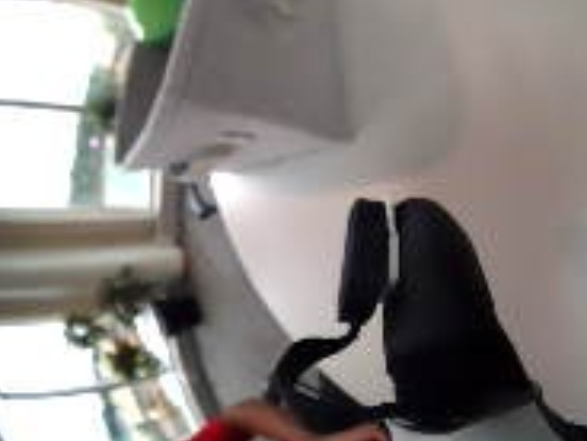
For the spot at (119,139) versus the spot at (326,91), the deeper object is the spot at (119,139).
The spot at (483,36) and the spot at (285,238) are 25 centimetres apart.
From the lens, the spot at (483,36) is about 11 centimetres away.
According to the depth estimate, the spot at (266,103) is 13 centimetres from the camera.
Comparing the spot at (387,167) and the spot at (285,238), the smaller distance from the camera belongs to the spot at (387,167).
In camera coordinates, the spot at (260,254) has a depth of 29 centimetres.
